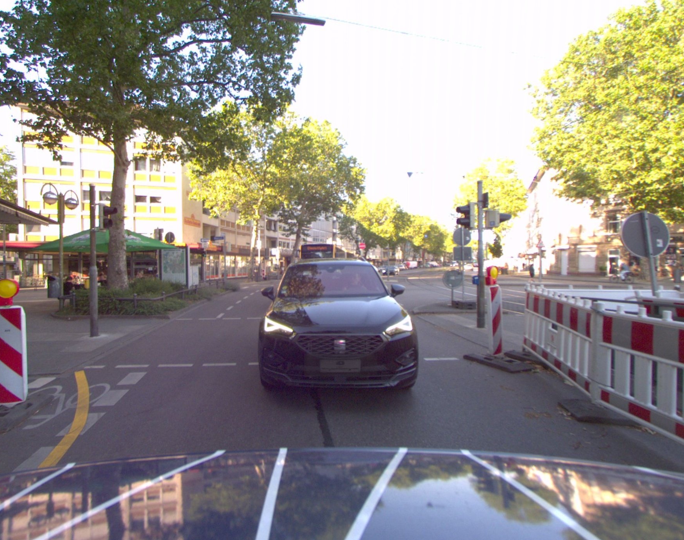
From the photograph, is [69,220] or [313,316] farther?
[69,220]

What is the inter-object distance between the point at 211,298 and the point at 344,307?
11.3 metres

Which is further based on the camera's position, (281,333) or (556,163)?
(556,163)

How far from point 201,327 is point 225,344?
228 centimetres

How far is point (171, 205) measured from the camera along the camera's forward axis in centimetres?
2999

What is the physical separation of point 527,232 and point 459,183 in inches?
1252

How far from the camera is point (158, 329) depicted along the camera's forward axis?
8.71m

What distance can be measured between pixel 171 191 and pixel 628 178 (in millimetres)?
35364

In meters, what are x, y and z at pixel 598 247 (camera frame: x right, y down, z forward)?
(27.94, -2.52, 45.31)

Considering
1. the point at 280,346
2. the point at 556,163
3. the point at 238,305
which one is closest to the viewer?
the point at 280,346

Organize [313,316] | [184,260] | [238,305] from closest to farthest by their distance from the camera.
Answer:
[313,316]
[238,305]
[184,260]

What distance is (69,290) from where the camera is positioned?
11315 millimetres

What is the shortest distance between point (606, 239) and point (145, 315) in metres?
49.5

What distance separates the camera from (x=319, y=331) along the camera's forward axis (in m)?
3.84

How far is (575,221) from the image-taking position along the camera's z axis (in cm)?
4671

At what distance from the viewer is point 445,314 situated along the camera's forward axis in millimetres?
11236

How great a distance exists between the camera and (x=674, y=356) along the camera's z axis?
10.2 ft

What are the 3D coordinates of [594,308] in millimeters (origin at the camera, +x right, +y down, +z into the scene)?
(3690, 588, 6063)

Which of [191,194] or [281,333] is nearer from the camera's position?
[281,333]

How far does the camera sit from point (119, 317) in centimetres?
952

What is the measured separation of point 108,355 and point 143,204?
2741 centimetres

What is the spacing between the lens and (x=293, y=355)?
3.57 metres

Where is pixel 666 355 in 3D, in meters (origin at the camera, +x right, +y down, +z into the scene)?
(2.40, 0.65, 3.16)
